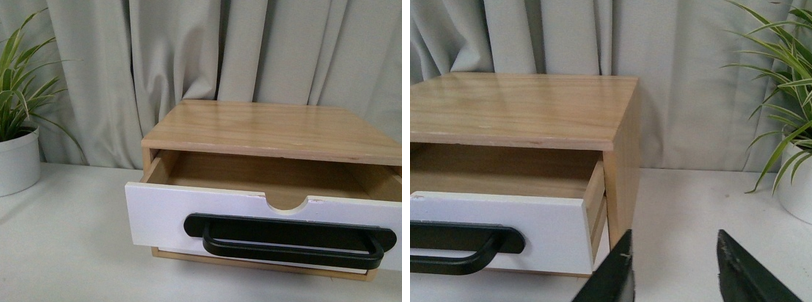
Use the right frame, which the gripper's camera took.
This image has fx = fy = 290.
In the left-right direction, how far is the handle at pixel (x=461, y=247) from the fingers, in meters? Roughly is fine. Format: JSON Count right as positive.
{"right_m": -0.16}
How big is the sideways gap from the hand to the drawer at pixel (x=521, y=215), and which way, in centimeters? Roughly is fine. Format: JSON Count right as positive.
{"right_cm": -10}
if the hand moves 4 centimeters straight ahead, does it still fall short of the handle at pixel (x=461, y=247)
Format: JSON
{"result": true}
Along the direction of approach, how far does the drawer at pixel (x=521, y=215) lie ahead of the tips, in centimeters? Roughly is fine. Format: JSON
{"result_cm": 10}
